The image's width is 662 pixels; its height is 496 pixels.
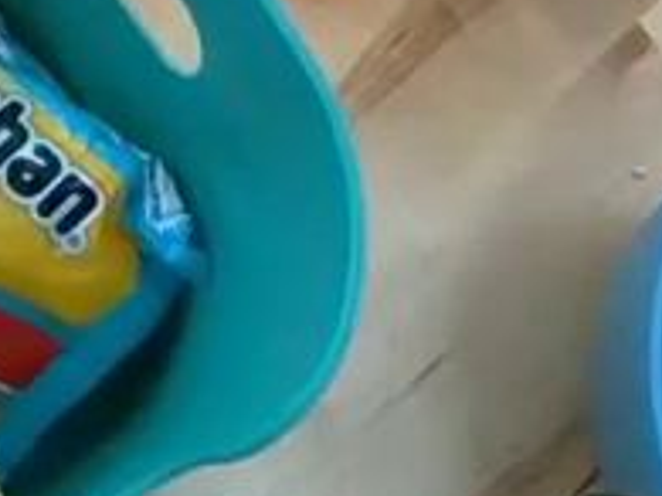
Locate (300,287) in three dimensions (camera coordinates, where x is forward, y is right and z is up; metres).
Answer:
(0.195, -0.006, -0.007)

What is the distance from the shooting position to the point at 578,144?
0.339 meters

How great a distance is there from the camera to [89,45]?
0.770 ft

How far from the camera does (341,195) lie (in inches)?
7.16

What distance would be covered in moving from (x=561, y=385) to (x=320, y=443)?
0.074 m

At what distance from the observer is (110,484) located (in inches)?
8.33

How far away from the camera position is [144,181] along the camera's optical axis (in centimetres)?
23.0

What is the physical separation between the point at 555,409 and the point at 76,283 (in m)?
0.152

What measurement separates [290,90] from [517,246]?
0.496 feet

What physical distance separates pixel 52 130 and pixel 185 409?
2.49 inches

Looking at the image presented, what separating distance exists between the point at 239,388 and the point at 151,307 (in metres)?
0.049

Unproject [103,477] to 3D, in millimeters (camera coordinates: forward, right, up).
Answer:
(220, -47, -47)

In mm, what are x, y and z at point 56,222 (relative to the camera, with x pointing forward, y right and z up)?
(221, -56, 5)

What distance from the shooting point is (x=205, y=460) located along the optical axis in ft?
0.612

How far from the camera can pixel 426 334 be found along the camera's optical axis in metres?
0.310

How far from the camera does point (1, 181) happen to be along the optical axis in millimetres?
218

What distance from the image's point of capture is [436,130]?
32.5 centimetres

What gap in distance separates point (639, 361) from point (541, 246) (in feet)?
0.262
